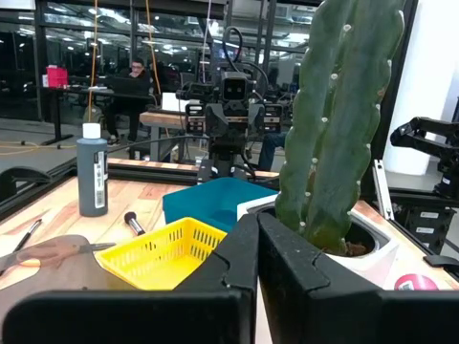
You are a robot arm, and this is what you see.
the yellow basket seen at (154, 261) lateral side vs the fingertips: left
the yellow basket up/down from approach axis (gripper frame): 19 centimeters down
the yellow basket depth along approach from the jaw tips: 25 centimeters
